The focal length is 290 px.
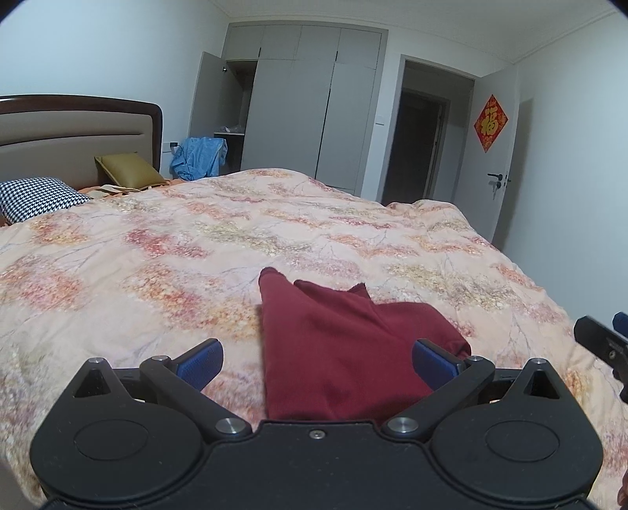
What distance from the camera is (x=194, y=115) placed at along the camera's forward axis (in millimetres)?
2482

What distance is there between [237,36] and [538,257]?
3643mm

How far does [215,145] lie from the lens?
96.36 inches

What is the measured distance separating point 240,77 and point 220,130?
771 millimetres

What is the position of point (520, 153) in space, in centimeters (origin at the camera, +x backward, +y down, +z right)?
(-208.5, -106.6, 187.5)

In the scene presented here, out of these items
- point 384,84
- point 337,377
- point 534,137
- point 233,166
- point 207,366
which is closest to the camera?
point 207,366

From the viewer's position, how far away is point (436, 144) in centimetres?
385.1

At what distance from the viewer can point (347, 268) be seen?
64.1cm

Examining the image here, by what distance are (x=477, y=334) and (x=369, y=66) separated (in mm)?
2889

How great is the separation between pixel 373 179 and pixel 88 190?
8.107ft

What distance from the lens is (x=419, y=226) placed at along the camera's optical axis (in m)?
1.16

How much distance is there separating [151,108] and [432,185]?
3.68 m

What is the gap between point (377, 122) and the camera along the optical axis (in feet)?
8.55

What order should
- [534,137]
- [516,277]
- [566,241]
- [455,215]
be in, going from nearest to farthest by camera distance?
[516,277] < [455,215] < [566,241] < [534,137]

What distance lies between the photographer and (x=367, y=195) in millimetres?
2885

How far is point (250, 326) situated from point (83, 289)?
0.29 metres

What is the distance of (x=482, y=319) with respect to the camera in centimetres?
50.7

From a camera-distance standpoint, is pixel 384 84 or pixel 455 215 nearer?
pixel 455 215

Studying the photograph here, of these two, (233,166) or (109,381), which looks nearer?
(109,381)

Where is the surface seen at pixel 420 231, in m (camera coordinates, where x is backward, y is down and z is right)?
(-1.083, -0.143, 0.400)

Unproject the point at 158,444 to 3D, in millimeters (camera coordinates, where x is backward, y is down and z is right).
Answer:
(-48, 38, -34)

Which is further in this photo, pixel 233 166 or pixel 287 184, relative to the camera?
pixel 233 166

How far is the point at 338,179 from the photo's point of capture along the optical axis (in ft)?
9.37
